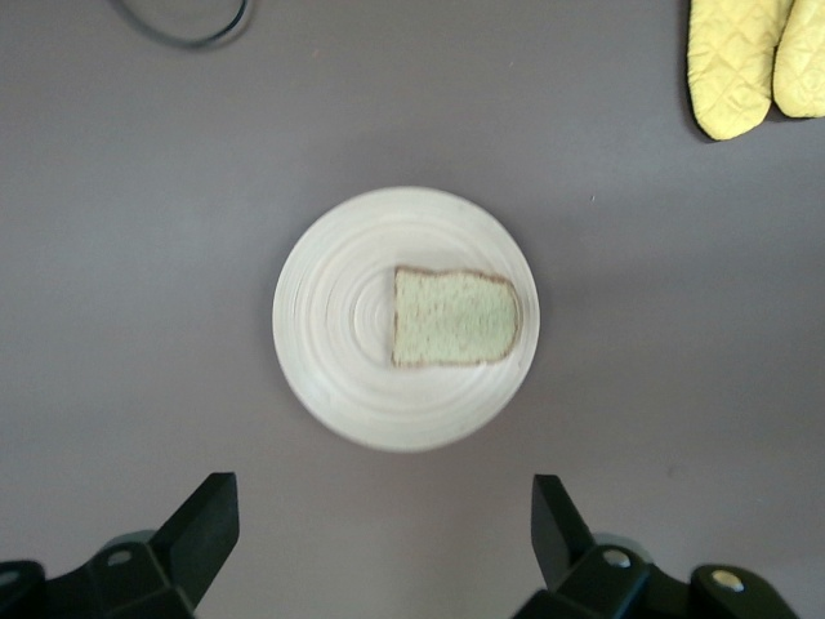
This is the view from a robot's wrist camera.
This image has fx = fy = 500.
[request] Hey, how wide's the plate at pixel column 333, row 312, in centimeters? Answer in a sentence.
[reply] The plate at pixel column 333, row 312 measures 31.6 cm across.
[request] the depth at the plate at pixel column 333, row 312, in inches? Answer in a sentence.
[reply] Looking through the camera, the plate at pixel column 333, row 312 is about 23.2 in away.
